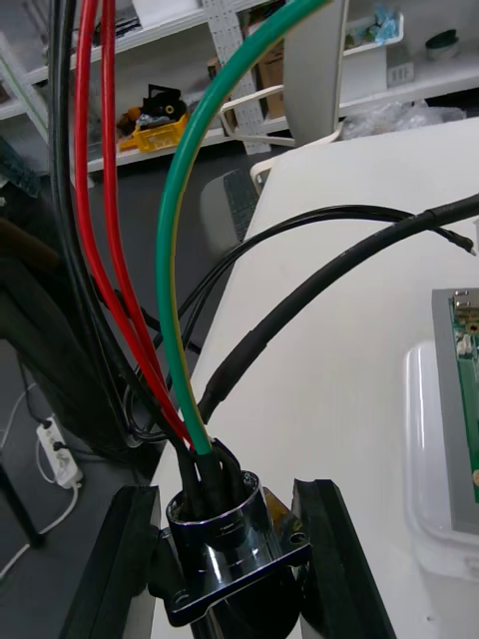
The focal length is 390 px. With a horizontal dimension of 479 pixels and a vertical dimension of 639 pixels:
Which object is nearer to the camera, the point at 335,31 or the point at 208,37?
the point at 335,31

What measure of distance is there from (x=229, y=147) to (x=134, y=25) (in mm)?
904

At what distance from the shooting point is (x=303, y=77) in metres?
1.030

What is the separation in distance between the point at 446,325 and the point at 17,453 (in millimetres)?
1507

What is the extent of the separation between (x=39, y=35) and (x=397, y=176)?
2.958 metres

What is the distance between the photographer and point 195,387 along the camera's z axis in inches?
18.77

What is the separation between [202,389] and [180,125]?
2480mm

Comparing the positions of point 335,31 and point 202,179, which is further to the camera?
point 202,179

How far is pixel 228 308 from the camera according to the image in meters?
0.561

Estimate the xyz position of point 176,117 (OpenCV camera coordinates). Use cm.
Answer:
(-39.9, -133.6, 258.8)

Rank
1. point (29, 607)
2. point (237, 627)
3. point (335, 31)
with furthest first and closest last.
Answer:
point (29, 607) → point (335, 31) → point (237, 627)

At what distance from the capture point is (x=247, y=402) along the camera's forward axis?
43.9cm

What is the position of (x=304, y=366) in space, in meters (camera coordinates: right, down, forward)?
(0.079, 0.056, 0.449)

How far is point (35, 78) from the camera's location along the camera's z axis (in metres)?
2.543

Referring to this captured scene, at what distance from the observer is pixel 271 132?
2.471m

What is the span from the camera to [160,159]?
10.369 feet

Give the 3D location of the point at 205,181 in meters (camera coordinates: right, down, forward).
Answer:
(-0.200, -0.883, 2.520)

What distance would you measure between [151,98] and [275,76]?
2.866 feet

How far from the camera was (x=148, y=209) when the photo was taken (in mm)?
2603

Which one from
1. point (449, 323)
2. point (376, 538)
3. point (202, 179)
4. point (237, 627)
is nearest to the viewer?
point (237, 627)

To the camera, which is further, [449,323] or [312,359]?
[312,359]

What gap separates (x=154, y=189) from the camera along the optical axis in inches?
109.84

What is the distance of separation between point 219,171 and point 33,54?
4.858ft
